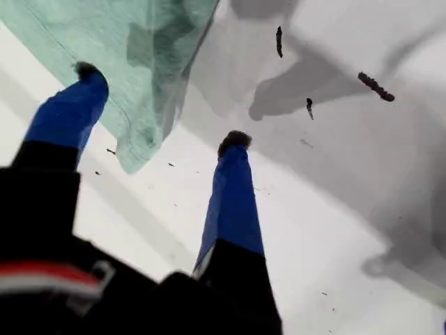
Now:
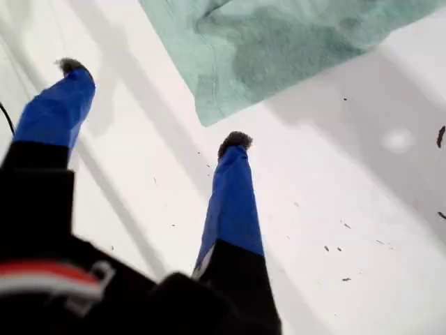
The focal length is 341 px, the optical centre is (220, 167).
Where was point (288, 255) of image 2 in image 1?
[186, 225]
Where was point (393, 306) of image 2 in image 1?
[299, 258]
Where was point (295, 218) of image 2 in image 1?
[176, 182]
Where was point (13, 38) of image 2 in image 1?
out of view
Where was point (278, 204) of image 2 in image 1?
[155, 171]
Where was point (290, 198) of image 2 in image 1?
[163, 160]
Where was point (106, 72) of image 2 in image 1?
out of view
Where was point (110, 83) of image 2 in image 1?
out of view
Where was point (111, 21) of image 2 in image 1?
out of view
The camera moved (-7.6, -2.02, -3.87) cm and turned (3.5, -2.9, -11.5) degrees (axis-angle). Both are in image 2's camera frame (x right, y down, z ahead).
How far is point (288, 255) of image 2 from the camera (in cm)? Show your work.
Match in image 1: (186, 225)
Lens distortion: small
With the camera's turn undone = (186, 225) rotated by (-3.5, 2.9, 11.5) degrees = (190, 240)
Shift in x = 190 − 288 = -98 px
Pixels from centre = 190 − 220 = -30 px
Depth = (focal length × move right − pixels from centre × move ahead) ÷ shift = (341 × (-7.6) − (-30) × (-3.87)) ÷ (-98) = (-2591.6 − 116.1) ÷ (-98) = -2707.7 ÷ (-98) = 27.6 cm
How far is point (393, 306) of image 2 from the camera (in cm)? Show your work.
Match in image 1: (299, 258)
Lens distortion: small
With the camera's turn undone = (299, 258) rotated by (-3.5, 2.9, 11.5) degrees = (296, 298)
Shift in x = 296 − 393 = -97 px
Pixels from centre = 296 − 220 = 76 px
Depth = (focal length × move right − pixels from centre × move ahead) ÷ shift = (341 × (-7.6) − 76 × (-3.87)) ÷ (-97) = (-2591.6 − (-294.12)) ÷ (-97) = -2297.48 ÷ (-97) = 23.7 cm
